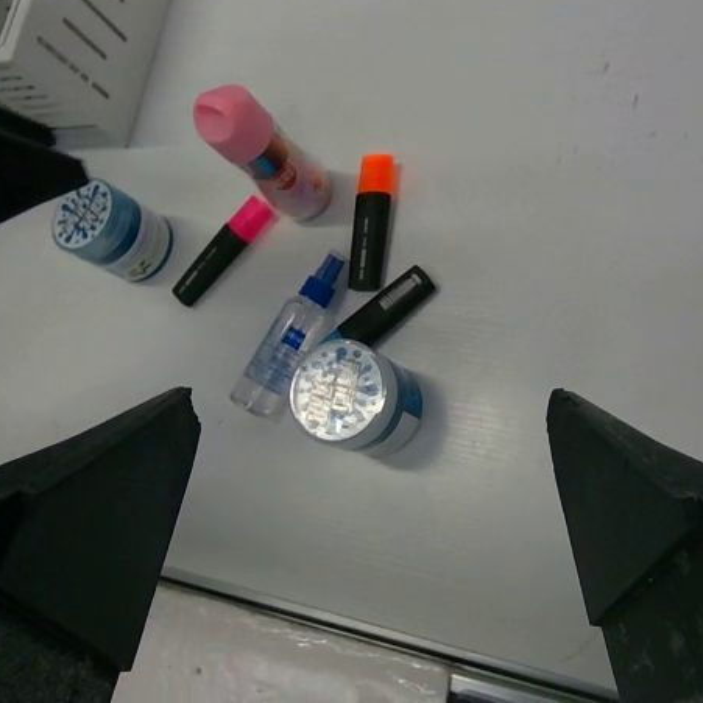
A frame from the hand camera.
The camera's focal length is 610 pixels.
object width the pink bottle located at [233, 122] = 3.4 cm
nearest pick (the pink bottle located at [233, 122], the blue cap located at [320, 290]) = the pink bottle
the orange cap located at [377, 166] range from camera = 46.0 cm
